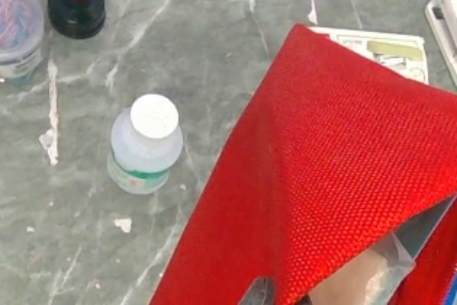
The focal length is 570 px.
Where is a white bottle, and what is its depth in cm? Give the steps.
Position in the image: (144, 132)
Edges: (110, 140), (182, 148)
Apparent size = sqrt((182 - 110)**2 + (148 - 140)**2) = 72 px
Real size ~ 4.6 cm
Distance = focal length * real size / apparent size = 570 * 4.6 / 72 = 36.4 cm
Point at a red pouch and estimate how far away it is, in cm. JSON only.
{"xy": [341, 148], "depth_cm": 15.3}
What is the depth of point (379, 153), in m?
0.145
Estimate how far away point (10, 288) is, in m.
0.385
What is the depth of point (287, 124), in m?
0.172
